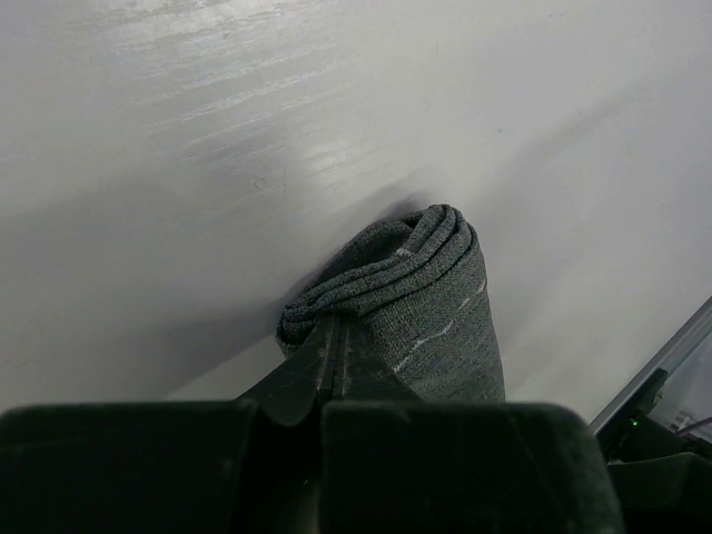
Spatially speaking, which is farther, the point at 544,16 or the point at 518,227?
the point at 518,227

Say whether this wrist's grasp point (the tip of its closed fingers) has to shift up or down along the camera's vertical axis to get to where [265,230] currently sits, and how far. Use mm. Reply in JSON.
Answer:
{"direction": "up", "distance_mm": 29}

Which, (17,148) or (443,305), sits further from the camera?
(443,305)

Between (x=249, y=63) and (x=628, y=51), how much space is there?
197 millimetres

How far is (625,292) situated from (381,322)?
0.975 ft

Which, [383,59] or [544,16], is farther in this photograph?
[544,16]

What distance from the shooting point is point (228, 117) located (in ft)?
0.36

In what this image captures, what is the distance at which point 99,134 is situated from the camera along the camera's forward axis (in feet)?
0.31

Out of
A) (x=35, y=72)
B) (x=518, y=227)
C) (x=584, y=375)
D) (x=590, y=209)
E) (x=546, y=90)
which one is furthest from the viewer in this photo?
(x=584, y=375)

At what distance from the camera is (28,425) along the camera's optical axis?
3.3 cm

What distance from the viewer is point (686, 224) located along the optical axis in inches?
15.12

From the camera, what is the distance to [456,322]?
6.40 inches

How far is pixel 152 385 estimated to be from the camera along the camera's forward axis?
12.6 cm

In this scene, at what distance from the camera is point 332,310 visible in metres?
0.14

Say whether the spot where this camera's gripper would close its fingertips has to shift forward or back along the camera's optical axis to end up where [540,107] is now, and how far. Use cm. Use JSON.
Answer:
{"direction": "forward", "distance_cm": 3.5}

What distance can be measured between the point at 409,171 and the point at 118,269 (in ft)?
0.32

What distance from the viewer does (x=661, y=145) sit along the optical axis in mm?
280

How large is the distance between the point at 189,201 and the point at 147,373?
51 millimetres

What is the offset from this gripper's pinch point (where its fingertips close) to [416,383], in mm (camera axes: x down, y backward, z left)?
(25, -12, -27)

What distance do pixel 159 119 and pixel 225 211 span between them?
0.03 metres

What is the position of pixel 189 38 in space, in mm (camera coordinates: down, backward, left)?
(-53, -97, 38)

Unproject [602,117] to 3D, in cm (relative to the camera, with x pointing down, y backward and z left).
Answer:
(-8.0, -22.0, -12.4)

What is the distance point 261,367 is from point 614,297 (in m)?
0.30

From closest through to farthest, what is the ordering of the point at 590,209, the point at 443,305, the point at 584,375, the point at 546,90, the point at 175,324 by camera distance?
the point at 175,324, the point at 443,305, the point at 546,90, the point at 590,209, the point at 584,375

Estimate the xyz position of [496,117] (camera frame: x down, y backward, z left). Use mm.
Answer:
(-61, -170, -54)

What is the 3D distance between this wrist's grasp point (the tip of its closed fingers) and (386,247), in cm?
2.9

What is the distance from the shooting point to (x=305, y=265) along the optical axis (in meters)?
0.14
